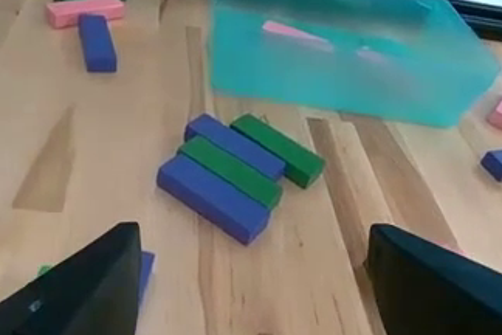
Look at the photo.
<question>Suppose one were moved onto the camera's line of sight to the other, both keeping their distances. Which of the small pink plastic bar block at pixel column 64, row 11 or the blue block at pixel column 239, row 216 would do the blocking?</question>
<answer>the blue block</answer>
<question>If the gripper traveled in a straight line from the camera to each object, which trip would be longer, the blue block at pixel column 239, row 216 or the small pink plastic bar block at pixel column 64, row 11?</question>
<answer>the small pink plastic bar block</answer>
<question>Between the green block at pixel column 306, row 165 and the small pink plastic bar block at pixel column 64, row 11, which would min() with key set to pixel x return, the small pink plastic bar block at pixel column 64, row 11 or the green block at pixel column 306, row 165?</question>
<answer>the small pink plastic bar block</answer>
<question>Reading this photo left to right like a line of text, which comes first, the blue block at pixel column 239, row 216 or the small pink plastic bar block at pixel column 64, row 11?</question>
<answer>the small pink plastic bar block</answer>
